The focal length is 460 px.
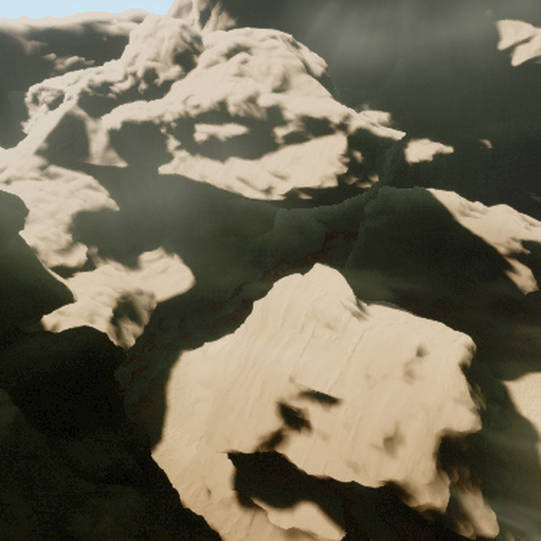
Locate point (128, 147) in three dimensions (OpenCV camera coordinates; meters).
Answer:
(-15.61, -13.43, 48.86)

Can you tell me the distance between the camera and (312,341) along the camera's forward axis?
29774 mm

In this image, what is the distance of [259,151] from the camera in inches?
1706

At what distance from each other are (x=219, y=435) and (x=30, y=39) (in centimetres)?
7228

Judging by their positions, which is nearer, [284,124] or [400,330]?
[400,330]

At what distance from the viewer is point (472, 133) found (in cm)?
6932

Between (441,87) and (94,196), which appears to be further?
(441,87)

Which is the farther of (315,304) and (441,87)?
(441,87)

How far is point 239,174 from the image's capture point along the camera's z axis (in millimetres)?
41738

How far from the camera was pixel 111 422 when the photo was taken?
70.0ft

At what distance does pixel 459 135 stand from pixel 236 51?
121ft

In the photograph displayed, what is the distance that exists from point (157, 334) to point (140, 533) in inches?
998

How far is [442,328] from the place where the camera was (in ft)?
110

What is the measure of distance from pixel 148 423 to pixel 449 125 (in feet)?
203

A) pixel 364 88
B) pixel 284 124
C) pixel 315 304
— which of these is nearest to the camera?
pixel 315 304

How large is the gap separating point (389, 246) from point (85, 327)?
3366 centimetres

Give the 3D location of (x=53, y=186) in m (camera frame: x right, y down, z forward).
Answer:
(-21.98, -8.54, 44.22)

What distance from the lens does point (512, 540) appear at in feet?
79.9

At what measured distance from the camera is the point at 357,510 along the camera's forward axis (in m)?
24.7

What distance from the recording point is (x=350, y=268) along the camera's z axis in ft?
165

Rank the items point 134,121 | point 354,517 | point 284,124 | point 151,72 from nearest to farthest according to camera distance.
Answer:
point 354,517 < point 284,124 < point 134,121 < point 151,72

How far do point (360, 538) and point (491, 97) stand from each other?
6731cm

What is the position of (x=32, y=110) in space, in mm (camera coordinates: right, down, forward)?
(-32205, -21680, 58792)
